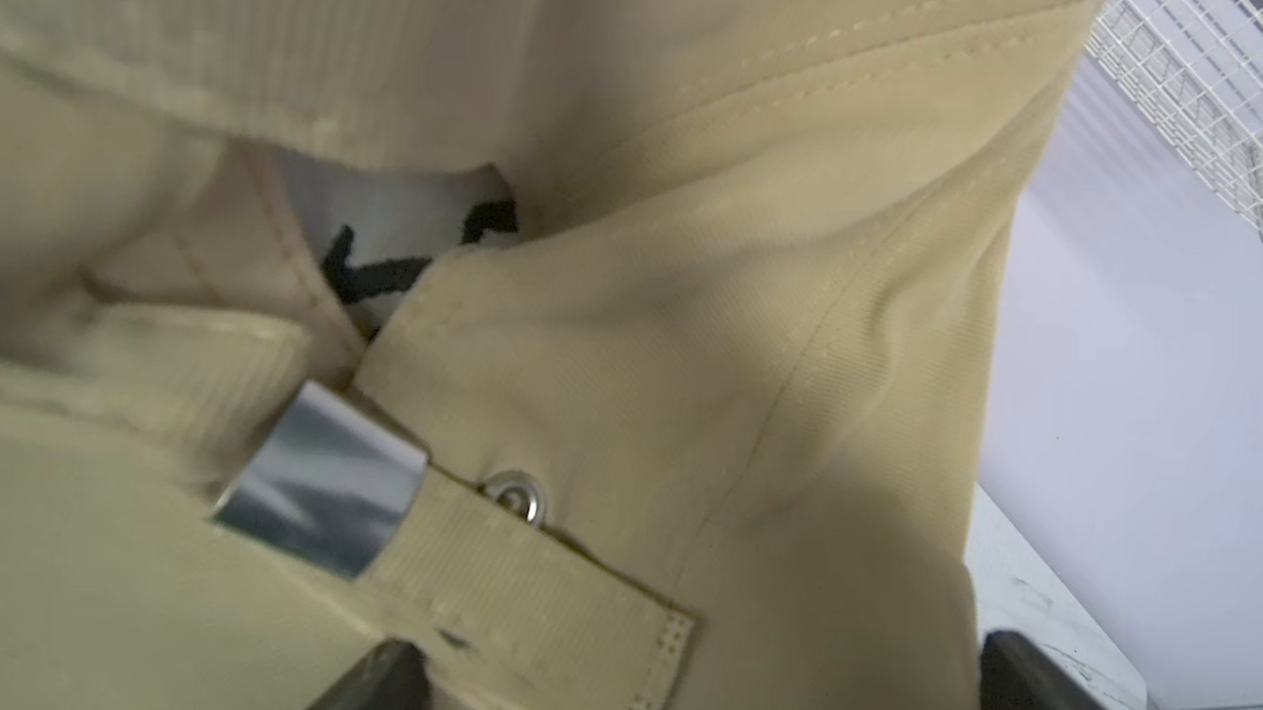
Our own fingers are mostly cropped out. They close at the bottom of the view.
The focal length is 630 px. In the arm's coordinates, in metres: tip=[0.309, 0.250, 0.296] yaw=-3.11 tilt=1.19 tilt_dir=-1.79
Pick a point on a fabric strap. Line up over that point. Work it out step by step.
Fabric strap: at (545, 599)
Spot straight below the gripper: (688, 672)
Gap right in the image ≈ -0.023 m
Gap up in the image ≈ 0.007 m
Image right, in the arm's axes = (cos(yaw), sin(yaw)) = (cos(-3.11), sin(-3.11)) = (-1.000, -0.032)
Image up, in the arm's axes = (-sin(yaw), cos(yaw)) = (0.032, -1.000)
Move = gap right × image right + gap up × image up = -0.023 × (-1.000, -0.032) + 0.007 × (0.032, -1.000) = (0.023, -0.006) m
Target = tip + move = (0.309, 0.250) + (0.023, -0.006) = (0.332, 0.244) m
Length of the move = √(0.023² + (-0.006)²) = 0.024 m
Lined up already (within 0.02 m)? 0.024 ≥ 0.02, so no
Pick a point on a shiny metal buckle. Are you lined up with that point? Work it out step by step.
Shiny metal buckle: at (319, 488)
Spot straight below the gripper: (688, 672)
Gap right in the image ≈ -0.057 m
Gap up in the image ≈ 0.016 m
Image right, in the arm's axes = (cos(yaw), sin(yaw)) = (cos(-3.11), sin(-3.11)) = (-1.000, -0.032)
Image up, in the arm's axes = (-sin(yaw), cos(yaw)) = (0.032, -1.000)
Move = gap right × image right + gap up × image up = -0.057 × (-1.000, -0.032) + 0.016 × (0.032, -1.000) = (0.058, -0.014) m
Target = tip + move = (0.309, 0.250) + (0.058, -0.014) = (0.367, 0.236) m
Length of the move = √(0.058² + (-0.014)²) = 0.060 m
Lined up (within 0.02 m)? 0.060 ≥ 0.02, so no
